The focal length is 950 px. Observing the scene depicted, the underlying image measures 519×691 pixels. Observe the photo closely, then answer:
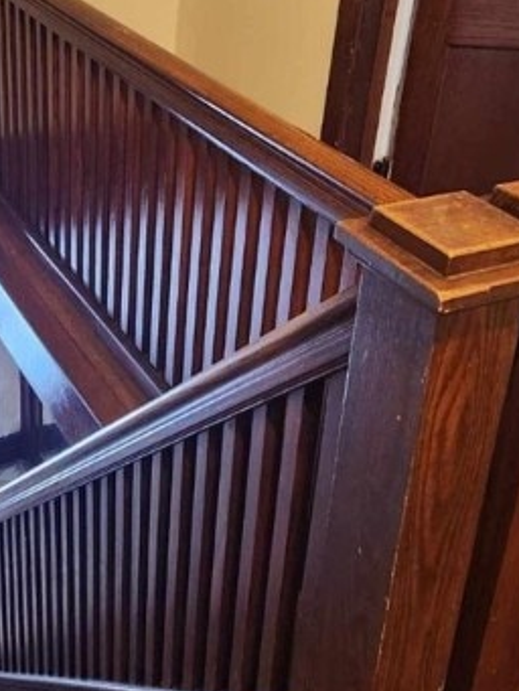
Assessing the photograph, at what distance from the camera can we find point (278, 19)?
9.58 ft

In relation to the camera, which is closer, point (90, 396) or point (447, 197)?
point (447, 197)

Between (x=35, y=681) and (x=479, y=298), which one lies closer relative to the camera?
(x=479, y=298)

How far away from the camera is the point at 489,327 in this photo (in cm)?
97

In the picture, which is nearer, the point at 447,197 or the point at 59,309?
the point at 447,197

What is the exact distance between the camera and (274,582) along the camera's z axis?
1.40 meters

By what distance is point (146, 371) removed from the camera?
6.99 ft

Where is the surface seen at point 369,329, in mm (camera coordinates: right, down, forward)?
(115, -20, 1022)

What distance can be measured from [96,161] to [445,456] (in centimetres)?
135

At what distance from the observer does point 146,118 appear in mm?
1862

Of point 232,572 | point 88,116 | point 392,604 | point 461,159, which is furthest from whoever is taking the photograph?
point 461,159

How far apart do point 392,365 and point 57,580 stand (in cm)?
138

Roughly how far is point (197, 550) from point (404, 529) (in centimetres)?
59

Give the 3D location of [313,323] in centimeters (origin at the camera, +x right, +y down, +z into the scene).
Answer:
(6, -3, 116)

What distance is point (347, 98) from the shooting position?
2710 millimetres

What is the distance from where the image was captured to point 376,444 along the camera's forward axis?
1059 millimetres

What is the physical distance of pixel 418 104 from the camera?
2.71 m

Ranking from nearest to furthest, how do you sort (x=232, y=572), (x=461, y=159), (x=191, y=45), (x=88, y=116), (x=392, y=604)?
1. (x=392, y=604)
2. (x=232, y=572)
3. (x=88, y=116)
4. (x=461, y=159)
5. (x=191, y=45)

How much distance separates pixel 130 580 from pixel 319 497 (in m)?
0.68

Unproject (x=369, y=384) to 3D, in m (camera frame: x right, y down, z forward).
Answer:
(0.12, 0.04, 1.04)

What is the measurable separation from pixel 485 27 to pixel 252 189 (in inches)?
54.5

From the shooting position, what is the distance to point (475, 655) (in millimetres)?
1249

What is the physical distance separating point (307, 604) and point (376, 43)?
1.79 m
